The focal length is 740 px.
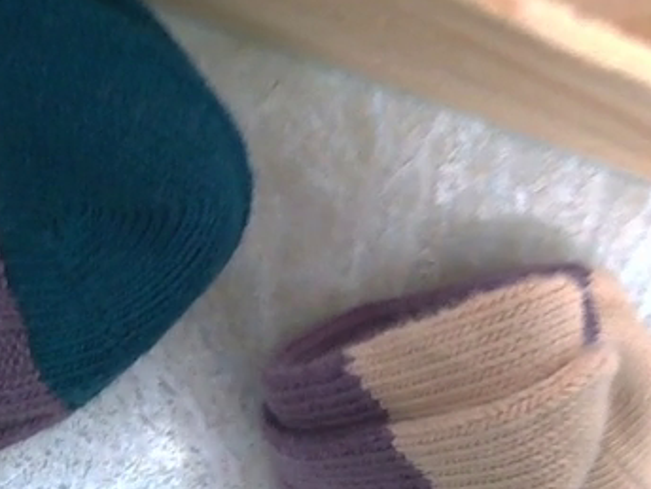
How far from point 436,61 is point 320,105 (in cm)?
2.7

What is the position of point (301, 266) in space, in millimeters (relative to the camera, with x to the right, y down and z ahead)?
(-5, 5, 151)

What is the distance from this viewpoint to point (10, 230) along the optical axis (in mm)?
111

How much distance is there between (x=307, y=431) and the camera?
127 millimetres

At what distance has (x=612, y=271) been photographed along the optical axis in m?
0.198

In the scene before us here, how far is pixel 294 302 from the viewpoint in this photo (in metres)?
0.150

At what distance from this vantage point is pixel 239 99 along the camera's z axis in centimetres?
14.2

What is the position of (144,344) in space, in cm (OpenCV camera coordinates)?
(-2.8, 1.5, 11.4)

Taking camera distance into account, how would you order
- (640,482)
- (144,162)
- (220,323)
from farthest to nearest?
(640,482) → (220,323) → (144,162)

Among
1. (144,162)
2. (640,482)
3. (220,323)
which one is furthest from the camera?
(640,482)

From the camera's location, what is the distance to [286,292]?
5.87 inches

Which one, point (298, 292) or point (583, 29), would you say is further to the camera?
point (298, 292)

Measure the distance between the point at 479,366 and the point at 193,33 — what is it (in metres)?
0.077

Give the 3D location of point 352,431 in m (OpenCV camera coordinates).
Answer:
(0.005, 0.031, 0.120)

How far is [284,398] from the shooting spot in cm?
13.0

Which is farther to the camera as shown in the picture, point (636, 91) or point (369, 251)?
point (369, 251)

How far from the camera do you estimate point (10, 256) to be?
0.363 feet

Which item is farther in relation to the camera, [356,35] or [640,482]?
[640,482]

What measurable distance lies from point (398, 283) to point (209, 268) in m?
0.058

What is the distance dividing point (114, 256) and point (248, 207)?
22 mm

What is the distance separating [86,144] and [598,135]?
0.107m

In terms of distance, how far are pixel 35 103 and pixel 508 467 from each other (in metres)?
0.089

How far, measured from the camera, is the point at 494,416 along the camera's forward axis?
0.380ft
